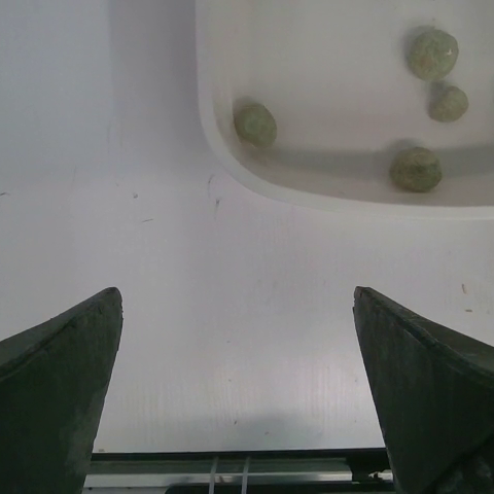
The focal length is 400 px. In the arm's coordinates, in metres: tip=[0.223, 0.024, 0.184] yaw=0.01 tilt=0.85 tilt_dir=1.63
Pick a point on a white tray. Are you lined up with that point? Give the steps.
White tray: at (323, 62)
Going straight down, the gripper lands at: (252, 264)
Error right in the picture: about 0.057 m
Error up in the picture: about 0.157 m
Picture right, in the arm's axes = (cos(yaw), sin(yaw)) = (cos(0.01), sin(0.01)) = (1.000, 0.010)
Picture up, in the arm's axes = (-sin(yaw), cos(yaw)) = (-0.010, 1.000)
Move = error right * picture right + error up * picture up = 0.057 * (1.000, 0.010) + 0.157 * (-0.010, 1.000) = (0.055, 0.158) m
Target = tip + move = (0.223, 0.024) + (0.055, 0.158) = (0.278, 0.182) m
Length of the move = sqrt(0.055^2 + 0.158^2) = 0.167 m
Lined up (within 0.02 m)? 0.167 >= 0.02, so no
